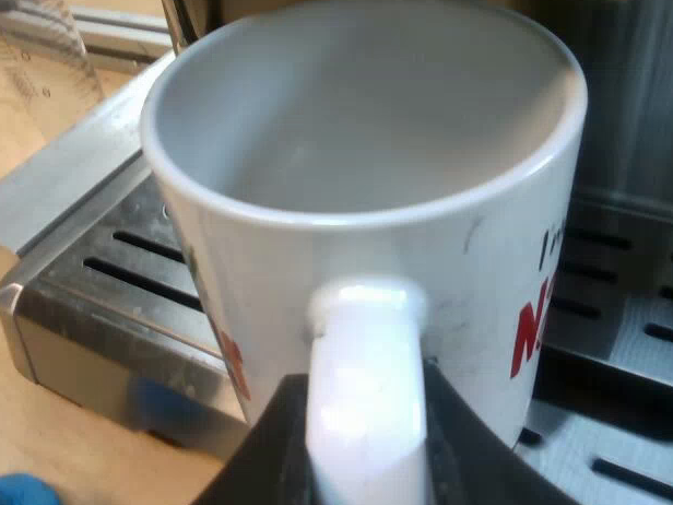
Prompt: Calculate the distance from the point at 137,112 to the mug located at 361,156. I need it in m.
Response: 0.202 m

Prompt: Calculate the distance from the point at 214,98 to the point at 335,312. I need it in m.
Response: 0.066 m

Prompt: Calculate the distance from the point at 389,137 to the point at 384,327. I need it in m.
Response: 0.082 m

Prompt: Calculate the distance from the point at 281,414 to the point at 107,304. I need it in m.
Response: 0.163 m

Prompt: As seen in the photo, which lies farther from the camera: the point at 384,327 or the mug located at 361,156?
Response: It's the mug located at 361,156.

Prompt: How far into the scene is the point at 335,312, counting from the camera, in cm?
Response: The depth is 9.8 cm.

